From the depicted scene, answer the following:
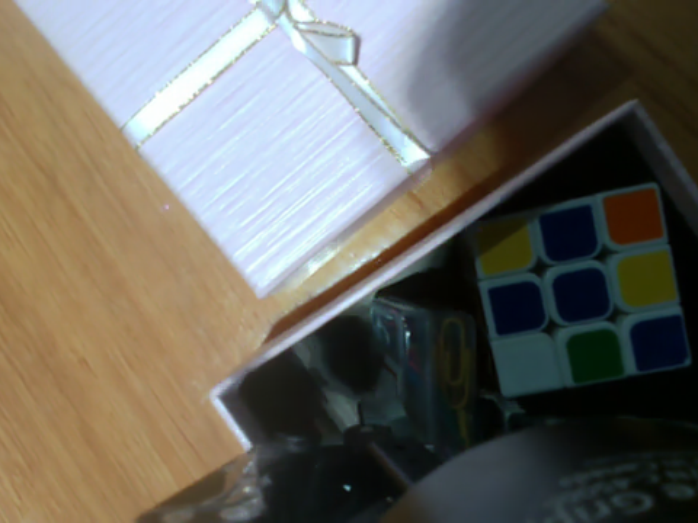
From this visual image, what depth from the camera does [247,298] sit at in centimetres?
26.6

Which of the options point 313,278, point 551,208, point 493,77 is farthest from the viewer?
point 313,278

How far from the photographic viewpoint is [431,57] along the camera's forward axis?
0.221 m

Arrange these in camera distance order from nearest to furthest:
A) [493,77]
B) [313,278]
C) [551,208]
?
[551,208]
[493,77]
[313,278]

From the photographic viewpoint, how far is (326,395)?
26.0 cm

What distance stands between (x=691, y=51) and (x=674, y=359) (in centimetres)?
12.1

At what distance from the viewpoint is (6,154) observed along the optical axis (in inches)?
10.66

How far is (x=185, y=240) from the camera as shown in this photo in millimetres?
266

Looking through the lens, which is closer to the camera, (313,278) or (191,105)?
(191,105)

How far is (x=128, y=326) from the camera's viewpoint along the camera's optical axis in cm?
27.1

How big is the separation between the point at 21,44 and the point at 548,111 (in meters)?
0.213

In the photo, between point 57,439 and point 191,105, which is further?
point 57,439

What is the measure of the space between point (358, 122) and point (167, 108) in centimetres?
6.6

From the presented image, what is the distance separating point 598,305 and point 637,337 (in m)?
0.014

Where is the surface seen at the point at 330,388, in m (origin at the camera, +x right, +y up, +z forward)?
(-0.007, -0.050, 0.260)

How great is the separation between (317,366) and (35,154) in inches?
5.75

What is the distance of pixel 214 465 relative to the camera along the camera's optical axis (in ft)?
0.889

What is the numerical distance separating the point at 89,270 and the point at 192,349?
5.4 cm

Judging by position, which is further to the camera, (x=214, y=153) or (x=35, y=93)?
(x=35, y=93)

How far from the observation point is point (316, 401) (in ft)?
0.852

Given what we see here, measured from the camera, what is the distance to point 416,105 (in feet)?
0.731

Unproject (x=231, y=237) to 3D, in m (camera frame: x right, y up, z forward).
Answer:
(-0.041, 0.008, 0.229)

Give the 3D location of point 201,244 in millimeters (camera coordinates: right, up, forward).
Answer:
(-60, 7, 266)
